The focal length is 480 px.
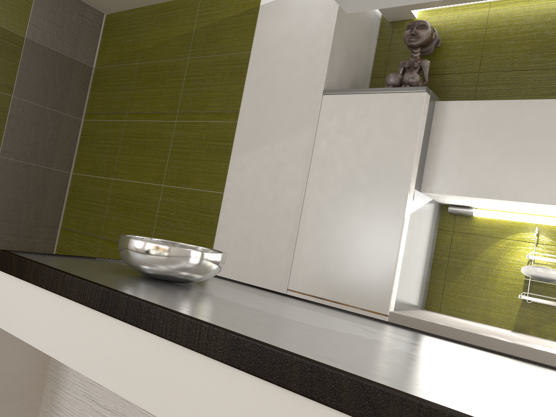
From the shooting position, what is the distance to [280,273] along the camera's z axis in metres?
2.41

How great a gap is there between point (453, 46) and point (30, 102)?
2.76 m

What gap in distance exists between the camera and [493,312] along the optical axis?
226cm

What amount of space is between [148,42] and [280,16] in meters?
1.13

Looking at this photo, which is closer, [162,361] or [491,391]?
[491,391]

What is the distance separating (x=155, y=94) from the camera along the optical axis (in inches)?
126

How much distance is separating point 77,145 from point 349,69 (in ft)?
7.18

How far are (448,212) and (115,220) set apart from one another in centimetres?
212

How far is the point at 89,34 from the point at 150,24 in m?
0.59

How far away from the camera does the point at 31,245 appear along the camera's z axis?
345 cm

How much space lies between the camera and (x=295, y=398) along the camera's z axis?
74 centimetres

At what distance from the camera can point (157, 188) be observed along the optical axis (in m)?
3.05

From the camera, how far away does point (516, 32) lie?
94.3 inches

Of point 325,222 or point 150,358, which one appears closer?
point 150,358

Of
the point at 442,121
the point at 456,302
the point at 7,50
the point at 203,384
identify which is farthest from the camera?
the point at 7,50

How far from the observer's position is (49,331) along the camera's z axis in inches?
45.0

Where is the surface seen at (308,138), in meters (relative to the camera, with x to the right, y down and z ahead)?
(0.15, -0.35, 2.45)

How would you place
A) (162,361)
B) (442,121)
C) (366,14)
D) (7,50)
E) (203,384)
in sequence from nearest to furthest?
1. (203,384)
2. (162,361)
3. (442,121)
4. (366,14)
5. (7,50)

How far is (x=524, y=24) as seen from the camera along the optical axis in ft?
7.80

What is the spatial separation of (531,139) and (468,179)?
0.95 feet

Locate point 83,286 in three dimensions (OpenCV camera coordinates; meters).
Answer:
(-0.44, 0.18, 1.09)

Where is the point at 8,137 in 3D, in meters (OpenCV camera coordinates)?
(-1.82, -0.48, 3.25)

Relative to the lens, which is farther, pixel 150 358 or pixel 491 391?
pixel 150 358
